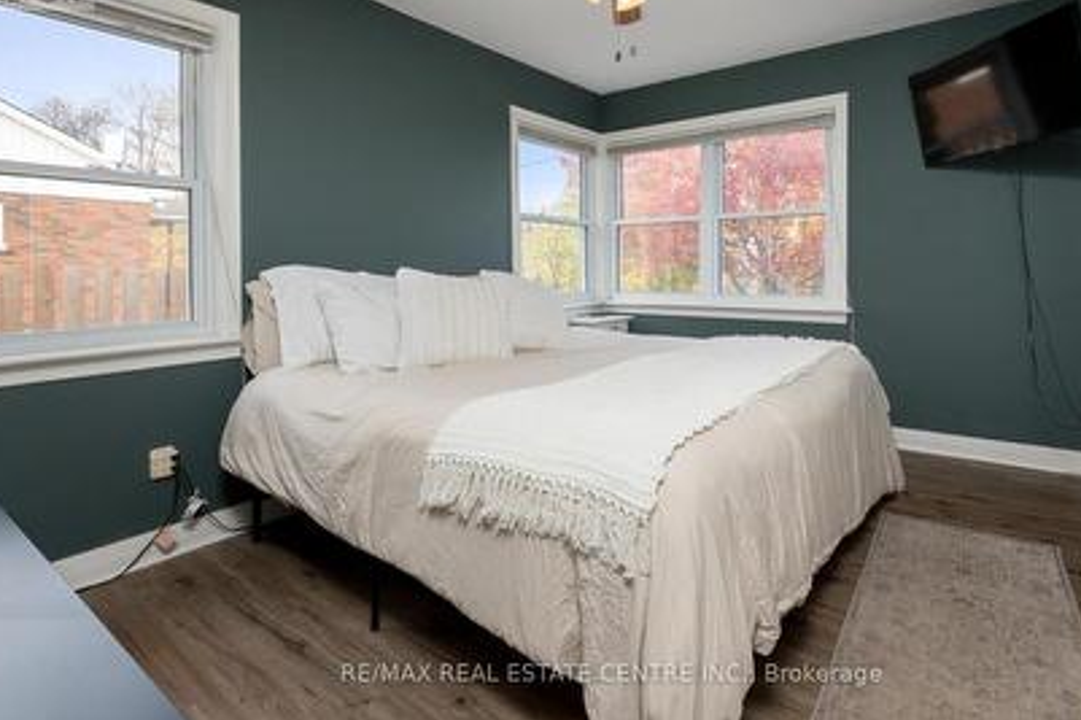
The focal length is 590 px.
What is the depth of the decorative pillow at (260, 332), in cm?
239.6
